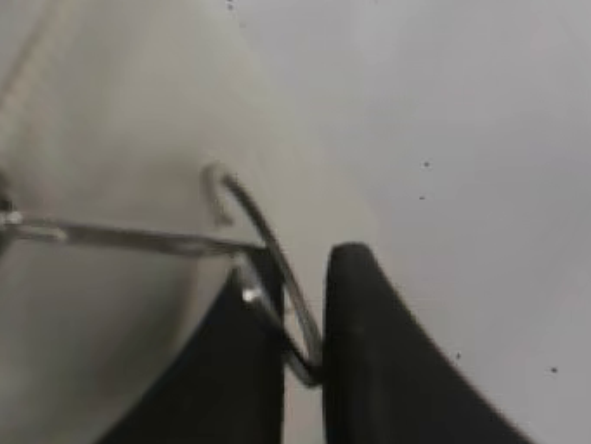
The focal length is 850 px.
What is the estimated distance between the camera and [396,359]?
0.089 m

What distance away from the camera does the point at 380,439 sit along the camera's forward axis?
7.6 centimetres

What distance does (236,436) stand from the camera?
0.078m

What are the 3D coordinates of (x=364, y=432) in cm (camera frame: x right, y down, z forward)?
(0.6, 1.9, 7.8)

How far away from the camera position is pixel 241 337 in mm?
94

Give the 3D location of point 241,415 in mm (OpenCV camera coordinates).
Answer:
(-5, 18, 81)

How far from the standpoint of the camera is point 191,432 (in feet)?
0.255

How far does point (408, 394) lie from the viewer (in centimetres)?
8.3

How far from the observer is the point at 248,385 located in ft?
0.283

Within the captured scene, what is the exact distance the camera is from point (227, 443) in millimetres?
77

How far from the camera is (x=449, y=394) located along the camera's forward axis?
84 mm

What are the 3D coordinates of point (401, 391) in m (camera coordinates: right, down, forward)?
(0.010, 0.016, 0.084)
